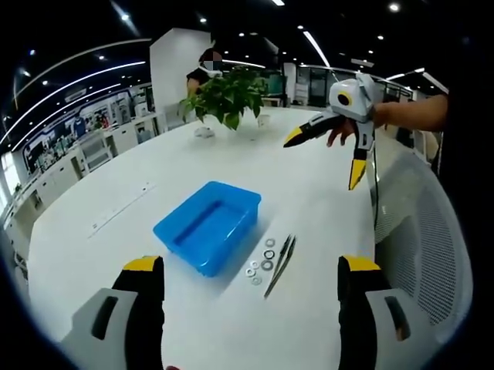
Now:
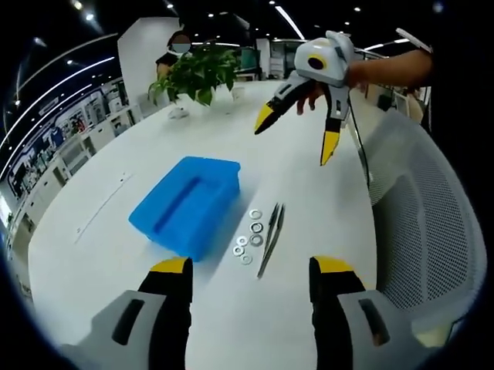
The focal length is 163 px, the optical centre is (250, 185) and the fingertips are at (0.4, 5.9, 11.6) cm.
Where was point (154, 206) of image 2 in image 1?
[178, 222]
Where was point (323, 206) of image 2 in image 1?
[331, 241]
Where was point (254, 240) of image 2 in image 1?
[265, 264]
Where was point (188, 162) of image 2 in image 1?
[213, 186]
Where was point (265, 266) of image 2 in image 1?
[272, 288]
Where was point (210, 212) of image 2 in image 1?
[231, 236]
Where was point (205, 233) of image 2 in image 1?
[223, 254]
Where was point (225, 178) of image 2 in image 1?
[246, 207]
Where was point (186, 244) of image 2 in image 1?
[205, 261]
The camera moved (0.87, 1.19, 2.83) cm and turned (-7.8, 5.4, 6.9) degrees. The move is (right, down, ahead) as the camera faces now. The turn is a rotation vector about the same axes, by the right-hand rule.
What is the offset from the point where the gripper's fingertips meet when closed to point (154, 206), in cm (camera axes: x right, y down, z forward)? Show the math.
Match in image 1: (178, 222)
Lens distortion: too large to triangulate
Depth ≈ 23.7 cm
Right of the camera ≈ -16.0 cm
Down from the camera ≈ 3.5 cm
From the fingertips = (right, down, depth) - fingertips = (-16.0, 3.5, 23.7) - (0.4, 5.9, 11.6) = (-16.4, -2.4, 12.1) cm
Between the fingers? no
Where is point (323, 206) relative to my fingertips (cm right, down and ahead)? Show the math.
Match in image 1: (331, 241)
Lens distortion: too large to triangulate
Depth ≈ 24.8 cm
Right of the camera ≈ 12.0 cm
Down from the camera ≈ 3.5 cm
From the fingertips = (right, down, depth) - fingertips = (12.0, 3.5, 24.8) - (0.4, 5.9, 11.6) = (11.6, -2.4, 13.2) cm
Between the fingers? no
